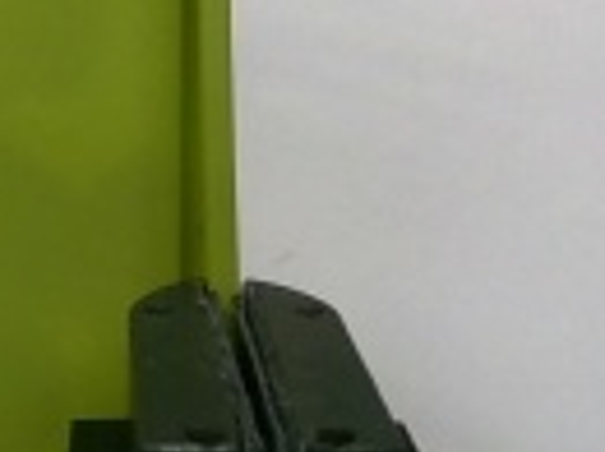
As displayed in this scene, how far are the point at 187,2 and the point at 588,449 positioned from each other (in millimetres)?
142

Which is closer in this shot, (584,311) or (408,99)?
(584,311)

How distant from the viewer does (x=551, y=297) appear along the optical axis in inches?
9.44

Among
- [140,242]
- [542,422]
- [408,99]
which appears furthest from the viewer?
[408,99]

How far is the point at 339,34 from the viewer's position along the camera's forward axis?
294 millimetres

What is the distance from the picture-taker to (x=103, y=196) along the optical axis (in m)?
0.10

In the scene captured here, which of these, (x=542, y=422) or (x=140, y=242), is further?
(x=542, y=422)

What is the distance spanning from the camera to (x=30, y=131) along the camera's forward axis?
4.14 inches

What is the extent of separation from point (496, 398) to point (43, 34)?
0.14 metres

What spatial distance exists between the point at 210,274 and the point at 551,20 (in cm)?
24.6

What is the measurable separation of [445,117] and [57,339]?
19.1 centimetres

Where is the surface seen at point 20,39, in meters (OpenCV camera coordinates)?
(-0.031, -0.020, 0.107)

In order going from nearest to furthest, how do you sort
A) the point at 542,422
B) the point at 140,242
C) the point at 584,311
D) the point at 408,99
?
the point at 140,242, the point at 542,422, the point at 584,311, the point at 408,99

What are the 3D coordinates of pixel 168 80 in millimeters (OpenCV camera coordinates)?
(-15, -16, 109)

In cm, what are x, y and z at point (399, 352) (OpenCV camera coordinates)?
(1.9, 2.7, 21.7)

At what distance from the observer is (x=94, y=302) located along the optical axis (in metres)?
0.10

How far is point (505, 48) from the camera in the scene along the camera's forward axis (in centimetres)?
30.7

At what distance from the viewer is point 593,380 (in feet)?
0.74

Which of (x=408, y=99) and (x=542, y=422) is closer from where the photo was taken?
(x=542, y=422)

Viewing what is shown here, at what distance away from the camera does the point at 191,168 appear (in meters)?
0.10

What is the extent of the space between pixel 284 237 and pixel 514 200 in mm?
63

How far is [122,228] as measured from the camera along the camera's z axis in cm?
10.5
